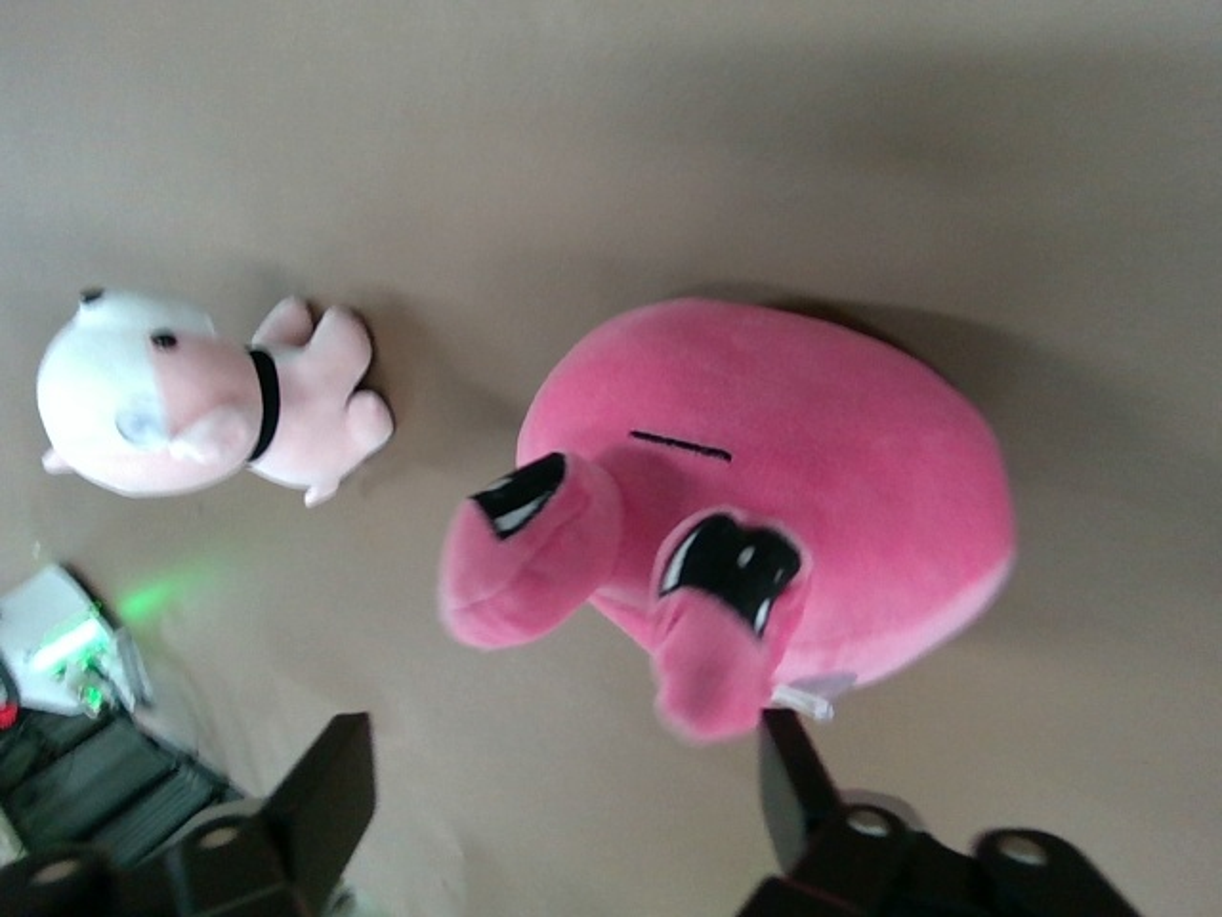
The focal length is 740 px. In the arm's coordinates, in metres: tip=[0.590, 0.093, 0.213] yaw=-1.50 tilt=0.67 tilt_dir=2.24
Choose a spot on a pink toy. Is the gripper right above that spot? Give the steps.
Pink toy: at (800, 488)
Where the gripper would land: (639, 650)
Offset right in the image ≈ 0.020 m
Offset up in the image ≈ 0.026 m
Image right, in the arm's axes = (cos(yaw), sin(yaw)) = (cos(-1.50), sin(-1.50)) = (0.071, -0.997)
Image up, in the arm's axes = (-sin(yaw), cos(yaw)) = (0.997, 0.071)
Move = offset right · image right + offset up · image up = 0.020 · (0.071, -0.997) + 0.026 · (0.997, 0.071) = (0.027, -0.018) m
Goal = tip + move = (0.590, 0.093) + (0.027, -0.018) = (0.617, 0.075) m
Length of the move = √(0.027² + (-0.018)²) = 0.032 m
Lined up (within 0.02 m)? 0.032 ≥ 0.02, so no
